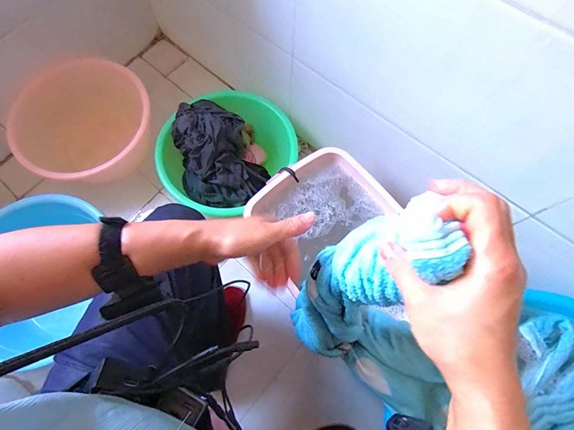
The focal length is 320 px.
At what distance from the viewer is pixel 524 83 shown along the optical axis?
54.8cm

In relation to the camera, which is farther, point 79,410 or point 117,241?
point 117,241

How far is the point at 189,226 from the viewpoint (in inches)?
13.05

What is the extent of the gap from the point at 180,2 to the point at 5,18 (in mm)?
571

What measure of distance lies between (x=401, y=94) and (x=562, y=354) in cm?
64.5

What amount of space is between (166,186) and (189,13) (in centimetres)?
72.4

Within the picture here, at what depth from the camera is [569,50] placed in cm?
48.2

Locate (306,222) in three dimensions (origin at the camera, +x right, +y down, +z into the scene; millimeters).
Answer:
(20, 8, 347)

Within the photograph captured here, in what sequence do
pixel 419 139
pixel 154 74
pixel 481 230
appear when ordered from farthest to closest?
1. pixel 154 74
2. pixel 419 139
3. pixel 481 230

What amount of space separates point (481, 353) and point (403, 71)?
62.2cm

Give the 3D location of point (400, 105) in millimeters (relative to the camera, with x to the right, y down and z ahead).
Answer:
(246, -239, 726)

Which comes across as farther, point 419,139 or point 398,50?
point 419,139

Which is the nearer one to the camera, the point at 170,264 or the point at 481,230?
the point at 481,230

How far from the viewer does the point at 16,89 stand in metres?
0.80

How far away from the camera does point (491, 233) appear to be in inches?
8.42

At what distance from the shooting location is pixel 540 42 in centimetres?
51.6

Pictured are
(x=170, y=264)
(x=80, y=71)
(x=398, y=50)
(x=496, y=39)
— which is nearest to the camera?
(x=170, y=264)

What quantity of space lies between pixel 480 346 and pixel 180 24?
1365mm

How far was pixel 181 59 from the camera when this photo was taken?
1.12m

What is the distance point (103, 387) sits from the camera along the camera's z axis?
0.35 metres

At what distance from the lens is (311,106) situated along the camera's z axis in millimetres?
880

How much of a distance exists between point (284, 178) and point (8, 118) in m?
0.76

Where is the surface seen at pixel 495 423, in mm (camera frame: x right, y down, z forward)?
(122, 123, 195)
